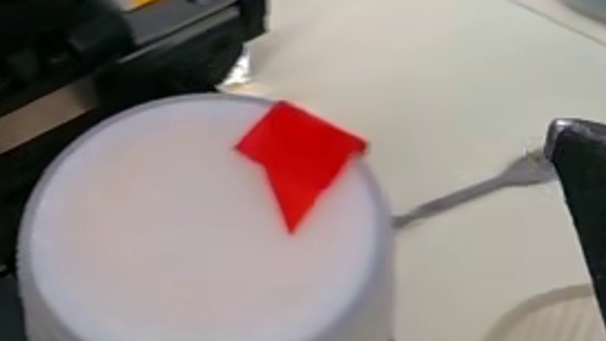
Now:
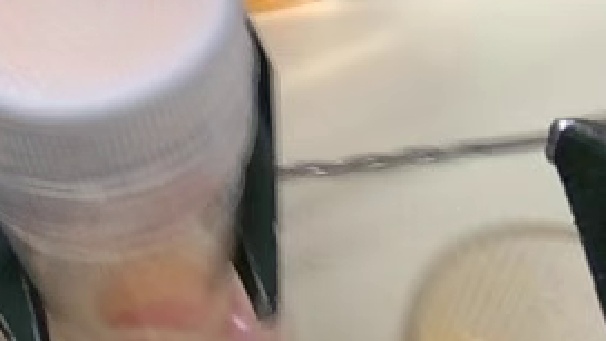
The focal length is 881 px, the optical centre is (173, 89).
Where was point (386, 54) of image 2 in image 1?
hidden
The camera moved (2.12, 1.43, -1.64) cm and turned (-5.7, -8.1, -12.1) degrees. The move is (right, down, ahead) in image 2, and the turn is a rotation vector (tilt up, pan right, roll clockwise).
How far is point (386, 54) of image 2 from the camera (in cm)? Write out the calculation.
Same point in image 1: hidden, so can't triangulate
Depth: about 37.6 cm
